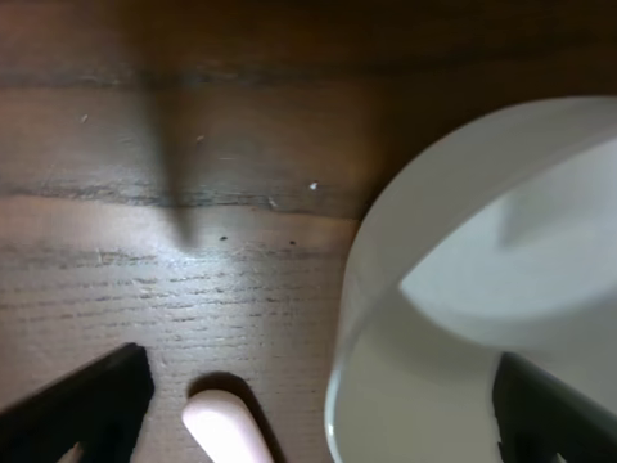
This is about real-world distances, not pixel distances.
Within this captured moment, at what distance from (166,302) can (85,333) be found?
28 millimetres

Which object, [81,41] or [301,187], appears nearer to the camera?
[81,41]

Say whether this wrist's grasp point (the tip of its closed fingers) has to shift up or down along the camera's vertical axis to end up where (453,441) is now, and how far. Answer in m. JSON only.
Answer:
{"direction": "down", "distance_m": 0.029}

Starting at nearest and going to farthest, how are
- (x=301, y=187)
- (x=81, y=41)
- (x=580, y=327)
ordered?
(x=81, y=41), (x=301, y=187), (x=580, y=327)

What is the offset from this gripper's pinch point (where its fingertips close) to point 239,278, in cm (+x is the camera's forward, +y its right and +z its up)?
(2.8, -2.2, 2.1)

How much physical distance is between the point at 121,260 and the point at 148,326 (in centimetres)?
2.5

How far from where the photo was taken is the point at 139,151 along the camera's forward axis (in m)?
0.101

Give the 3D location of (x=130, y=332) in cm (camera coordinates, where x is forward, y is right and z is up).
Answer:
(12.9, -5.5, -3.1)

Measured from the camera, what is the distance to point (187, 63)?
9.2cm

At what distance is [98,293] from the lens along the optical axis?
0.398 feet

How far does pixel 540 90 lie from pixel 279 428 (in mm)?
142

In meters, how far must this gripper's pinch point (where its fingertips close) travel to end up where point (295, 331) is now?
0.040

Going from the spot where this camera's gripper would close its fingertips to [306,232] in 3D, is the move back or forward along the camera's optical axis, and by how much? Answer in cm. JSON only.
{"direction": "forward", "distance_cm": 2.2}

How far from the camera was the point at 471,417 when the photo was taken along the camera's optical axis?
129 mm

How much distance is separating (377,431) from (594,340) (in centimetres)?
7.8

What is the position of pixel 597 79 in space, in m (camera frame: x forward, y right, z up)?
(0.101, 0.072, 0.038)

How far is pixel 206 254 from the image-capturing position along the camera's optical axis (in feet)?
0.385

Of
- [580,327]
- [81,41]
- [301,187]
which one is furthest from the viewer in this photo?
[580,327]

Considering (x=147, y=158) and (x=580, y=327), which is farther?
(x=580, y=327)

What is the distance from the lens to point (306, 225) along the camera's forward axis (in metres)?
0.115

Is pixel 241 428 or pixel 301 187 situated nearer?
pixel 301 187

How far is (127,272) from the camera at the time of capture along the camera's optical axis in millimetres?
118

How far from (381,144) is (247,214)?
3.9 centimetres

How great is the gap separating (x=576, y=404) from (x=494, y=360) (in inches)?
2.91

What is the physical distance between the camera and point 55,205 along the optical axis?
106mm

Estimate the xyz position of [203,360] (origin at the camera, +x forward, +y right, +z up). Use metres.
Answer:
(0.138, -0.034, -0.043)

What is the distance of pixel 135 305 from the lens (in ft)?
0.408
